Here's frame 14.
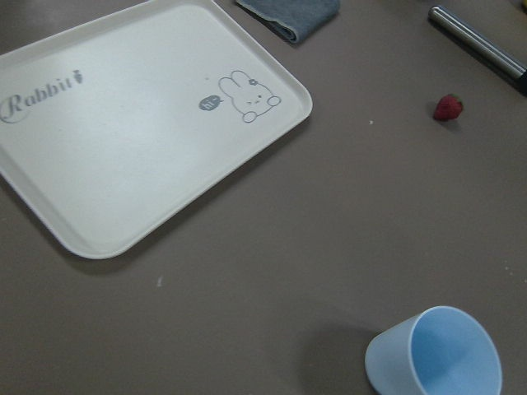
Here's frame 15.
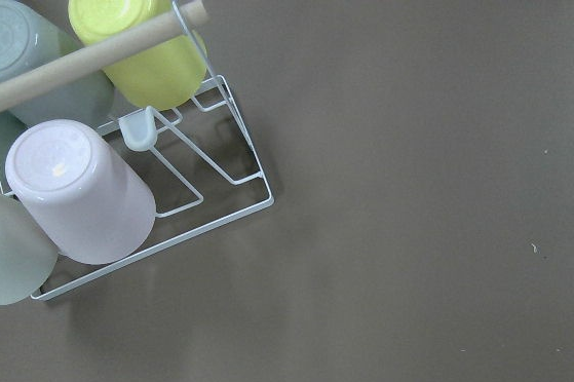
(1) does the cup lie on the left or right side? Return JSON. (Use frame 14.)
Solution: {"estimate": "right"}
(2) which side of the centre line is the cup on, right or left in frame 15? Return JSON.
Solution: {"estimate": "left"}
